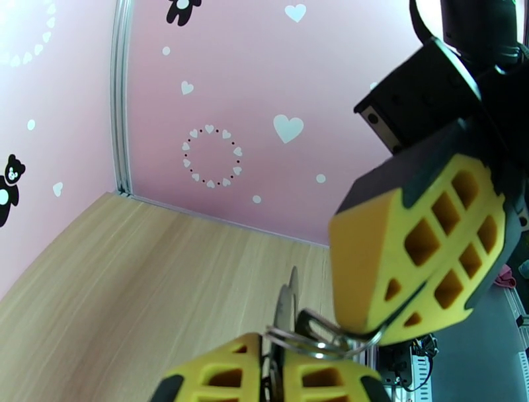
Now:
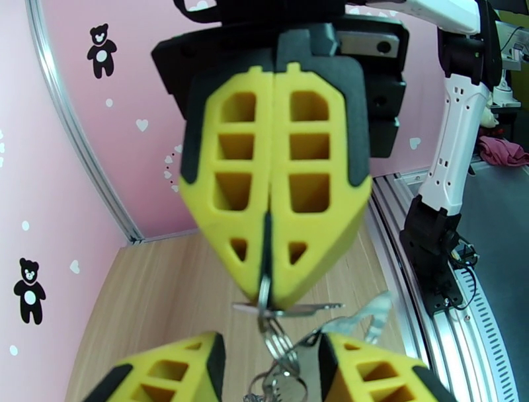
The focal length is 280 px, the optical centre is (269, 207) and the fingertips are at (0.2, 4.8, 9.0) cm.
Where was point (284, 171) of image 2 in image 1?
[451, 263]
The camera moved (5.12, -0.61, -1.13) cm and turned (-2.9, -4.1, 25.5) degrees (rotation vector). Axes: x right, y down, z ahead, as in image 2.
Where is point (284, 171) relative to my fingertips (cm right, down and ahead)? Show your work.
Same point in image 1: (451, 263)
Lens distortion: too large to triangulate
Depth by eye ≈ 7.2 cm
Right of the camera = (x - centre x) × depth / focal length = (284 - 269) × 7.2 / 280 = 0.4 cm
Down from the camera = (y - centre y) × depth / focal length = (171 - 207) × 7.2 / 280 = -0.9 cm
From the fingertips = (right, down, depth) - fingertips = (0.4, -0.9, 7.2) - (0.2, 4.8, 9.0) = (0.2, -5.7, -1.8) cm
Is that point where the fingertips would close? no
